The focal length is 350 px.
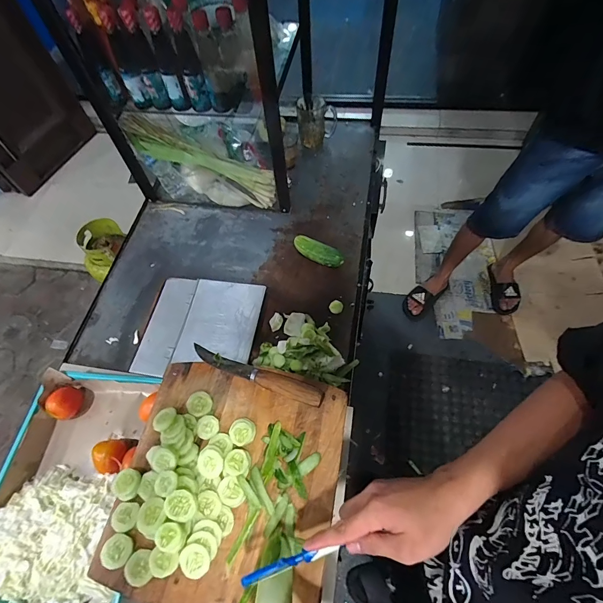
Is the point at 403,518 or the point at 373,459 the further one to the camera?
the point at 373,459

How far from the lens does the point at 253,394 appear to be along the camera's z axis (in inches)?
19.92

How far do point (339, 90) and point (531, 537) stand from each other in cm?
282.6

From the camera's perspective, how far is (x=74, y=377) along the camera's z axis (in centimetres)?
65.2

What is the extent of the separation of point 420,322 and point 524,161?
72.9 centimetres

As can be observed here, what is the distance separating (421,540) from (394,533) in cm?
2.5

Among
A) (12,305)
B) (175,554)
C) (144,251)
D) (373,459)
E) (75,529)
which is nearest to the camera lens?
(175,554)

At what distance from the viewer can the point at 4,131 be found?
2.004 m

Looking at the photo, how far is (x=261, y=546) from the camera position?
410 mm

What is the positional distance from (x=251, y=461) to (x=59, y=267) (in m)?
2.082

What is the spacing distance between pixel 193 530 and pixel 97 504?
0.226 metres

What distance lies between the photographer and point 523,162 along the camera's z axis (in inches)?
46.22

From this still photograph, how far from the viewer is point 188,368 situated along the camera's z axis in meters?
0.537

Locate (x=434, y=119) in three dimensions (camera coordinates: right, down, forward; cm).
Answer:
(85.9, -116.9, 236.3)

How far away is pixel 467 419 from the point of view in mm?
1399

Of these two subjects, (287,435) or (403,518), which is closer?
(403,518)

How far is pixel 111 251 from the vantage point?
1.539 m

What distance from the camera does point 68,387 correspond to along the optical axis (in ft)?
2.144

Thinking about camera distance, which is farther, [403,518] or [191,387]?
[191,387]

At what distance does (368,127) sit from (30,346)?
1.905 m

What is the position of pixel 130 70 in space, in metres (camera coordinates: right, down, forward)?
(-0.313, -0.419, 0.670)

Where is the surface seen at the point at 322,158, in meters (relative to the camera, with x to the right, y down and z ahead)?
(0.058, -0.396, 1.011)

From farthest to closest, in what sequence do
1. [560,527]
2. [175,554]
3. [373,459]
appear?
[373,459] → [175,554] → [560,527]
